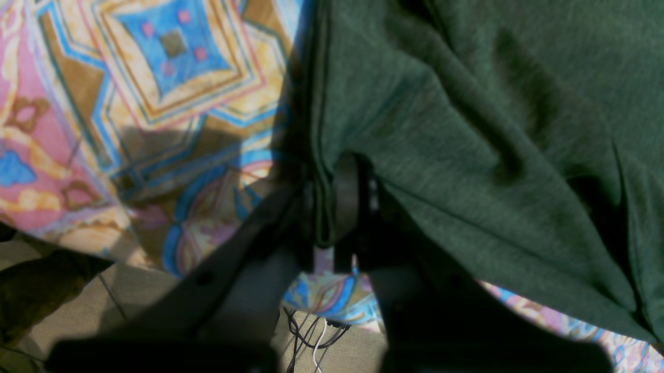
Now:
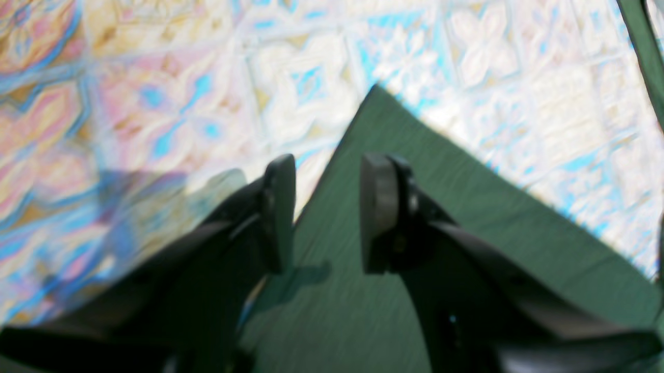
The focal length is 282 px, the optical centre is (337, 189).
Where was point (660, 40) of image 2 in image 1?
out of view
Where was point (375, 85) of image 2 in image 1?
out of view
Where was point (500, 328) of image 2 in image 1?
on the gripper
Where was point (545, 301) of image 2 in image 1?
on the gripper
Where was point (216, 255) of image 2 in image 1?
on the gripper
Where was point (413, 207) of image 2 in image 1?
on the gripper
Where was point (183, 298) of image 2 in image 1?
on the gripper
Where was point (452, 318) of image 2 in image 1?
on the gripper
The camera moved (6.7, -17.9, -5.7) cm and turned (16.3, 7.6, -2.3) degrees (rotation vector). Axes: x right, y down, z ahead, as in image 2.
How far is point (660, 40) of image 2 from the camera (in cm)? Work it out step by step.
In image 1: out of view, so can't triangulate
Depth by eye ≈ 35.2 cm
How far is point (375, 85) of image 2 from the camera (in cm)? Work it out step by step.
In image 1: out of view, so can't triangulate
Depth by eye ≈ 23.2 cm
